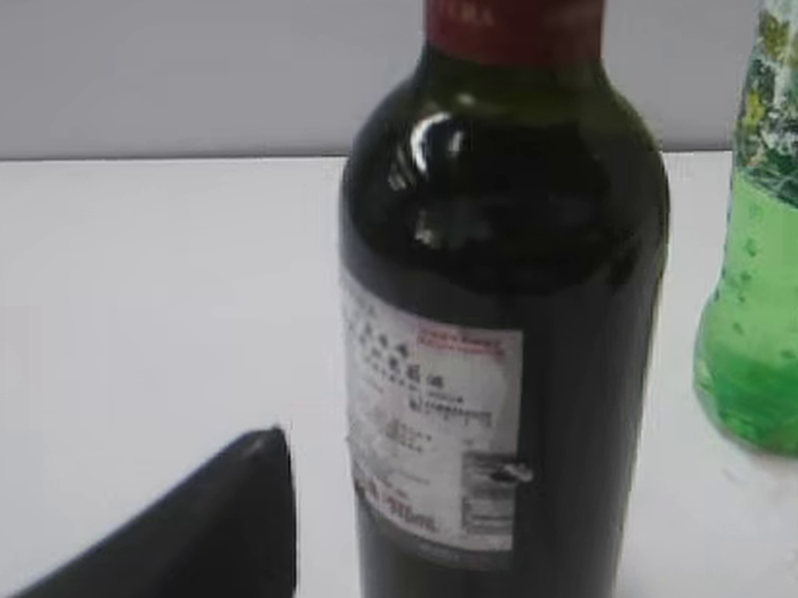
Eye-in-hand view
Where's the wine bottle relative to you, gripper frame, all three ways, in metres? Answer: 0.009 m to the left; 0.014 m up; 0.032 m forward.
